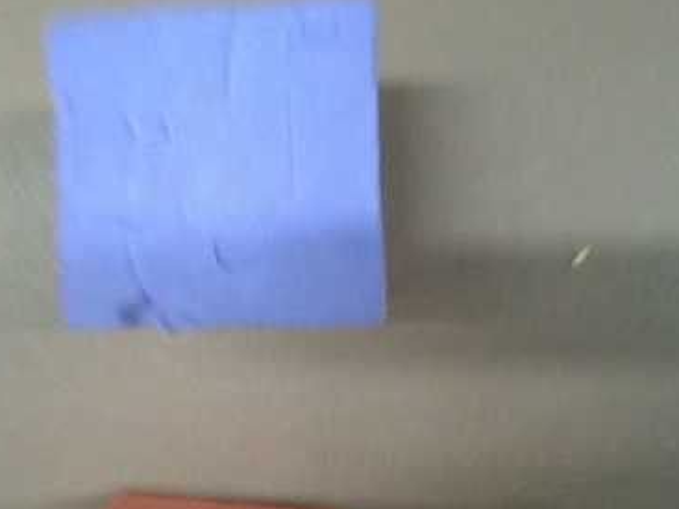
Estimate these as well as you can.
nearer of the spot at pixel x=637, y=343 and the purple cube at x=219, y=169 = the purple cube at x=219, y=169
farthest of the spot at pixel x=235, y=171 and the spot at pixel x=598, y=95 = the spot at pixel x=598, y=95
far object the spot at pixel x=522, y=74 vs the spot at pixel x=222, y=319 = the spot at pixel x=522, y=74
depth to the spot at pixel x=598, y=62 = 0.190 meters
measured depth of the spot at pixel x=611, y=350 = 0.189 meters
